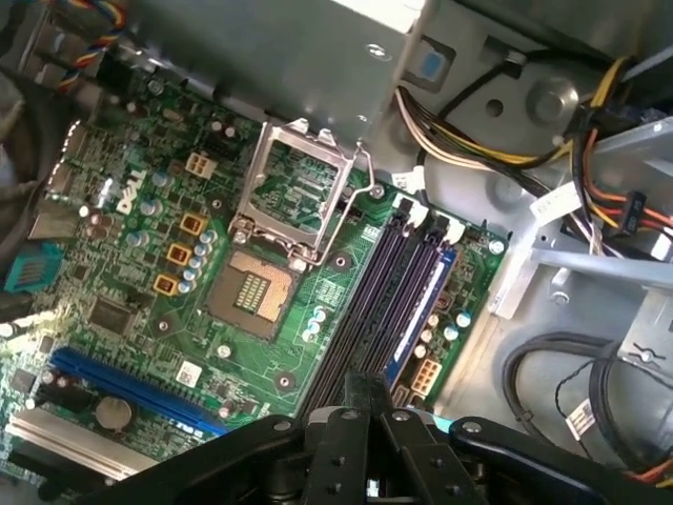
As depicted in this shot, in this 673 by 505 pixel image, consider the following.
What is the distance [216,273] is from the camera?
23.0 centimetres

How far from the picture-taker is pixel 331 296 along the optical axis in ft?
0.76

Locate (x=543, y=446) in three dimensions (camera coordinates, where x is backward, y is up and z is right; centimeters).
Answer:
(-9.8, -4.5, 4.9)

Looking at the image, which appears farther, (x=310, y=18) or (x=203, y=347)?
(x=203, y=347)

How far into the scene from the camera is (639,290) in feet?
0.63

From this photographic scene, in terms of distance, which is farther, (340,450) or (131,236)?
(131,236)

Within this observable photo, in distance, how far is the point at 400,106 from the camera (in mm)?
212

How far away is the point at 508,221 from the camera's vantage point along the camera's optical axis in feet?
0.78

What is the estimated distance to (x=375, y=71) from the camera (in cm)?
10.9

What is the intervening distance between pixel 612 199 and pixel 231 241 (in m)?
0.20

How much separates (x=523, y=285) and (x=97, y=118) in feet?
0.83

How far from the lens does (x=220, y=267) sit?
22.8 cm

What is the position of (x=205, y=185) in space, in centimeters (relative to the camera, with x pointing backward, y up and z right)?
(-22.7, 3.9, -7.2)

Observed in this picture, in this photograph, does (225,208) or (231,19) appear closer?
(231,19)

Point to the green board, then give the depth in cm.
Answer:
[138,262], 23.1 cm

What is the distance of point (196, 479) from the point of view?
8.4 centimetres

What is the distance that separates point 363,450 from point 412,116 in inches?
6.67

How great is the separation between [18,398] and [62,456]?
0.04 meters
